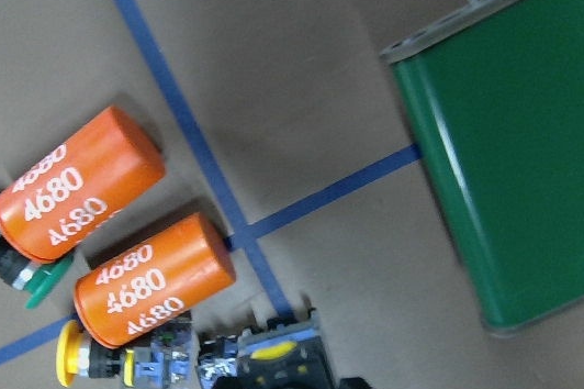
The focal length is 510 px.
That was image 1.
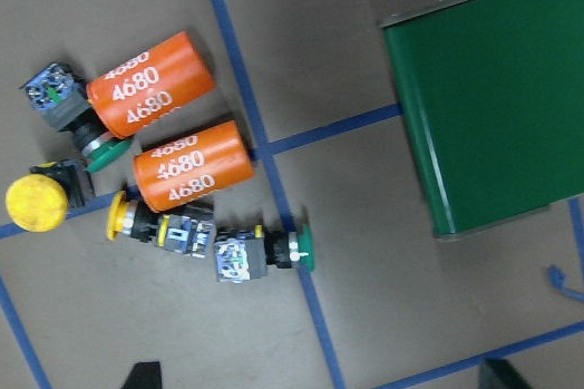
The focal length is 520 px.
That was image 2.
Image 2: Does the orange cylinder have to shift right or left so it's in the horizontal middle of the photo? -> Right.
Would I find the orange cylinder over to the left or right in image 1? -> Left.
